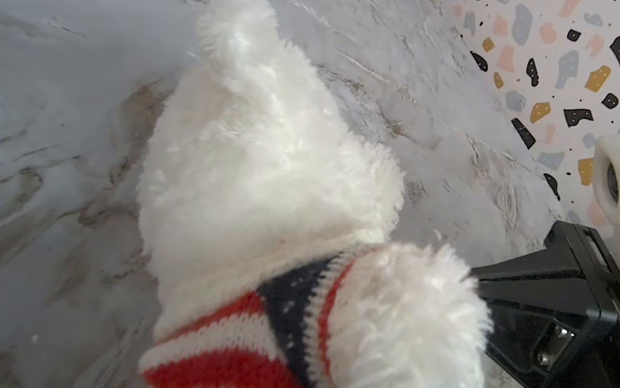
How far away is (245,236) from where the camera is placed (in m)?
0.141

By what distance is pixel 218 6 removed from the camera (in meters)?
0.149

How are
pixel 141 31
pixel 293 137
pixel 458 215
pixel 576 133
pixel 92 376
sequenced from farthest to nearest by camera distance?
1. pixel 576 133
2. pixel 458 215
3. pixel 141 31
4. pixel 92 376
5. pixel 293 137

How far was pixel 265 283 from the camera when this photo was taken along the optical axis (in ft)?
0.396

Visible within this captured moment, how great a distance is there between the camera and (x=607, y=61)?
1.725 feet

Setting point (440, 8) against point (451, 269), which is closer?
point (451, 269)

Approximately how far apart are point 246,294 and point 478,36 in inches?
27.17

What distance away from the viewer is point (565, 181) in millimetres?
606

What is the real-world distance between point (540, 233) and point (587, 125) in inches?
8.80

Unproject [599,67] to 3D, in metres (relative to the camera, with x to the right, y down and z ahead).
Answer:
(0.445, -0.182, 0.536)

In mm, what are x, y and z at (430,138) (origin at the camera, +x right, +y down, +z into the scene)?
(141, -59, 450)

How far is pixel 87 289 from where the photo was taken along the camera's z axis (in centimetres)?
24.4

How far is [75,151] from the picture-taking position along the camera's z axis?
0.272 meters

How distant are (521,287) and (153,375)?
16.0cm

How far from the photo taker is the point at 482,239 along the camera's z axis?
1.368 ft

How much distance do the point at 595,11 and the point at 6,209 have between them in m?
0.693

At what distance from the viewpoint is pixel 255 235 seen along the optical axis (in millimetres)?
141

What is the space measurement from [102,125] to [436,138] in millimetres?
320

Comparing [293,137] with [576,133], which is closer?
[293,137]

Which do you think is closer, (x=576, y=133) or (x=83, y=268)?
(x=83, y=268)

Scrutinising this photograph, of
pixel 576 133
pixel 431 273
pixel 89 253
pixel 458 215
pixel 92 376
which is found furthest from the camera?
pixel 576 133

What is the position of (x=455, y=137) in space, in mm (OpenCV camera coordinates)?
(184, -66, 479)
